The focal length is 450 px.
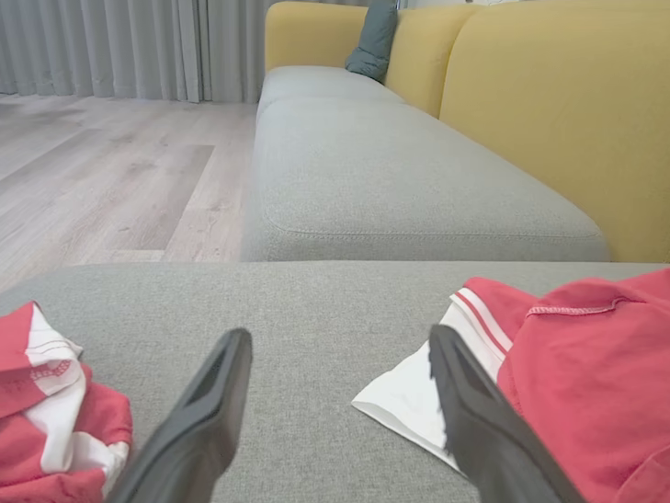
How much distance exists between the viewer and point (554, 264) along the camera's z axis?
0.491 m

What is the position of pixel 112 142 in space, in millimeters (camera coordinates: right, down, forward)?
(-1110, -543, 2303)

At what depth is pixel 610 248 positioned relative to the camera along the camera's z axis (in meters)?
0.746

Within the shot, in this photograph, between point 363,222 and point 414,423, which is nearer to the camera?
point 414,423

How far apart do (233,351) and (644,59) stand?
86.3 cm

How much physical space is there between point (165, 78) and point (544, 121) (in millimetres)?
3174

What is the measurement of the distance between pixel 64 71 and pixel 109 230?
2.693 m

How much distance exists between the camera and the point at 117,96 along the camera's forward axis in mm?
3479

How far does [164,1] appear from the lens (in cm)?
326.8

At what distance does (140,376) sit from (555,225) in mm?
621

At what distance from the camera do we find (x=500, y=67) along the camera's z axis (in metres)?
1.196

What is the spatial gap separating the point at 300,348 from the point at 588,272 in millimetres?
332

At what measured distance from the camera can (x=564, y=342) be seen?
0.857 ft

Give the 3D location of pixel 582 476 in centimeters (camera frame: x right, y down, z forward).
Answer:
(12.4, 11.3, 21.1)

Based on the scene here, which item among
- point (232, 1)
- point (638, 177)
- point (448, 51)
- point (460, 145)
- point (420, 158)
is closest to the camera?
point (638, 177)

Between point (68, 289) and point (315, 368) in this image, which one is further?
point (68, 289)

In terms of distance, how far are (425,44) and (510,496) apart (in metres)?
1.919

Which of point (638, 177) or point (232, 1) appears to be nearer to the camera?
point (638, 177)

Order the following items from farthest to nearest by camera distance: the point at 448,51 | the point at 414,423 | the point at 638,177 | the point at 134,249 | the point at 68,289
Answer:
1. the point at 448,51
2. the point at 134,249
3. the point at 638,177
4. the point at 68,289
5. the point at 414,423

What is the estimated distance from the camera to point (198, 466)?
0.229ft

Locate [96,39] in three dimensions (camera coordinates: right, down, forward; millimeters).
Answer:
(-1696, -1503, 3320)

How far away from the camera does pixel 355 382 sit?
28.3 cm

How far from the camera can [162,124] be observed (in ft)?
8.976
